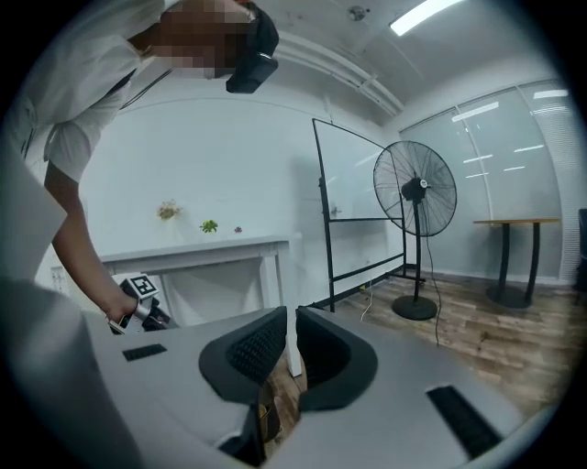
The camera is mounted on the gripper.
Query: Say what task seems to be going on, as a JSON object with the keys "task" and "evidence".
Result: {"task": "unclear; possibly a person demonstrating or preparing to demonstrate with hand-held grippers", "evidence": "a person wearing a head-mounted device has a hand on a device with a black-and-white square marker, and the gripper in front is empty"}
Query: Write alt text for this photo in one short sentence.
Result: Fisheye view past black gripper jaws of a person in a white shirt and head-mounted device in a room with a large fan, a whiteboard and tables.
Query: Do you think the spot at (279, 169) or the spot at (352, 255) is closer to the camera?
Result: the spot at (279, 169)
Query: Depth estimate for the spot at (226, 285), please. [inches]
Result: 37.5 inches
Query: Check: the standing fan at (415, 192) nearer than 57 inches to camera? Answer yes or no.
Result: yes
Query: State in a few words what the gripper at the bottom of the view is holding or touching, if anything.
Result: Nothing; its jaws are empty.
